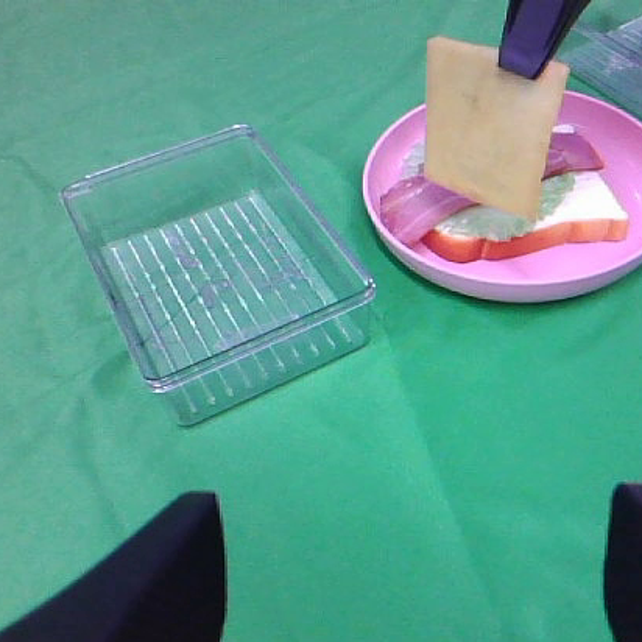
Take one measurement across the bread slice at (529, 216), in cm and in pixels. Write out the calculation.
Actual size ≈ 12.8 cm
Opposite edges: (426, 233), (618, 202)
Size in pixels = √((618 − 426)² + (233 − 202)²) = 194 px
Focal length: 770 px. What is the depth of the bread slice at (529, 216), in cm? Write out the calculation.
Depth = focal length × actual size / size in pixels = 770 × 12.8 / 194 = 50.8 cm
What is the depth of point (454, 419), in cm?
42.6
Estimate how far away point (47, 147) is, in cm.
60.4
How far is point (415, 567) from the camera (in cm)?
37.2
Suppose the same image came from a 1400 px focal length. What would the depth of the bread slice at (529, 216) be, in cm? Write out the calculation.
Depth = focal length × actual size / size in pixels = 1400 × 12.8 / 194 = 92.4 cm
